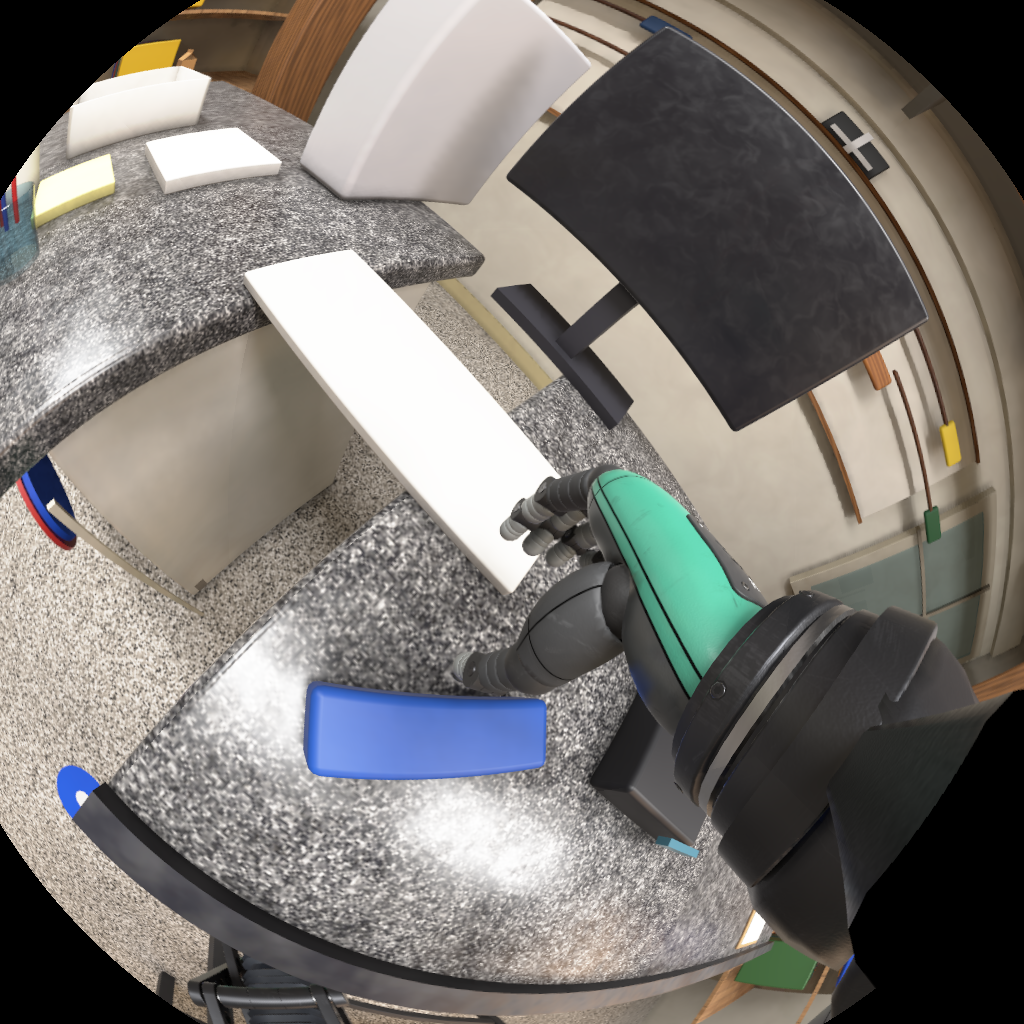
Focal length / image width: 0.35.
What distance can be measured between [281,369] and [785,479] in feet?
8.028

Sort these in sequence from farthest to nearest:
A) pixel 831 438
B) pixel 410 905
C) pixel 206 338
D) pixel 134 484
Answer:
pixel 831 438 → pixel 134 484 → pixel 206 338 → pixel 410 905

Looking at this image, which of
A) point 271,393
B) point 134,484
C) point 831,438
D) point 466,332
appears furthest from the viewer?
point 466,332

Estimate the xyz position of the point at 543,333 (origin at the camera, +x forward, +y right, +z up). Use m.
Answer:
(0.530, 0.051, 0.286)

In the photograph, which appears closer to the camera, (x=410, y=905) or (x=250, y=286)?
(x=410, y=905)

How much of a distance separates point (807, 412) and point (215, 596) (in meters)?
2.843

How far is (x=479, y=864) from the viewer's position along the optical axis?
0.207m

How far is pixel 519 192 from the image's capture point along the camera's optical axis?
1.563m

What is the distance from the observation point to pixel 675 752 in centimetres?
6.3

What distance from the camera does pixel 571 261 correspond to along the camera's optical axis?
1.727 meters

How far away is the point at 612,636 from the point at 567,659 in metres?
0.016

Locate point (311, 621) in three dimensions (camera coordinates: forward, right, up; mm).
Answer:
(226, -145, -79)

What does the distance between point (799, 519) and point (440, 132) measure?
259.7 centimetres

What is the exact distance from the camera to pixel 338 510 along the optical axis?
4.218 feet

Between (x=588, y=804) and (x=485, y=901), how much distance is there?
0.499 feet

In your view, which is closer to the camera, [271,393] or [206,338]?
[206,338]

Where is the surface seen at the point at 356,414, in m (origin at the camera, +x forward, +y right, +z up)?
(0.290, -0.136, 0.086)

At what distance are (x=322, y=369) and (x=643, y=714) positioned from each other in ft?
1.587

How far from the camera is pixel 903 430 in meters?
1.103

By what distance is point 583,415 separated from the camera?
53.7 centimetres

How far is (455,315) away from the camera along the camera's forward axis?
2150mm

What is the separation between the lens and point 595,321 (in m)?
0.489

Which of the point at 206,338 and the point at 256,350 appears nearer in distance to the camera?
the point at 206,338
